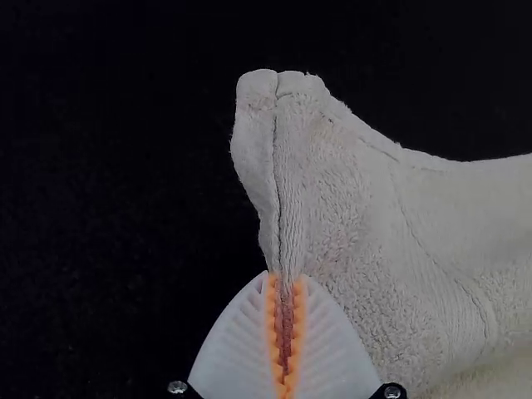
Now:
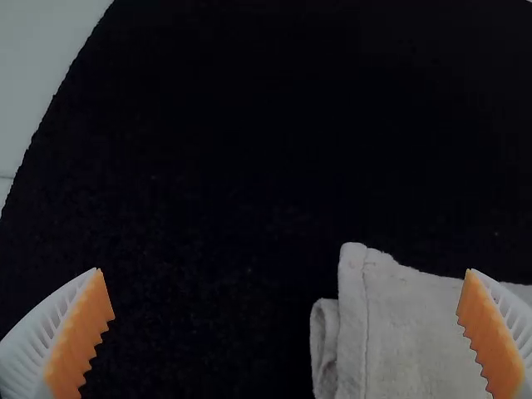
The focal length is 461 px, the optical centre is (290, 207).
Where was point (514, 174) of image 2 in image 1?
[453, 107]
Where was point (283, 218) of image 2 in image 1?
[147, 290]
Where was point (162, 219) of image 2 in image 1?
[11, 338]
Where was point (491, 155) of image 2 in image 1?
[417, 87]
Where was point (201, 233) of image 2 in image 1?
[57, 346]
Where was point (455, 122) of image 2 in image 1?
[360, 51]
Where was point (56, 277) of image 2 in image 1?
out of view
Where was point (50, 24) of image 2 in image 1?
out of view
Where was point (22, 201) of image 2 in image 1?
out of view
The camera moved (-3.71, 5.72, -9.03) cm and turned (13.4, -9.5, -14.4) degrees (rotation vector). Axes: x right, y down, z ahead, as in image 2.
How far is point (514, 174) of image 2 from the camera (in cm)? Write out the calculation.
Same point in image 1: (453, 107)
Lens distortion: too large to triangulate
Depth by eye ≈ 33.9 cm
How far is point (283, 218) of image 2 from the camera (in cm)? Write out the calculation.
Same point in image 1: (147, 290)
Lens distortion: too large to triangulate
Depth by eye ≈ 26.5 cm
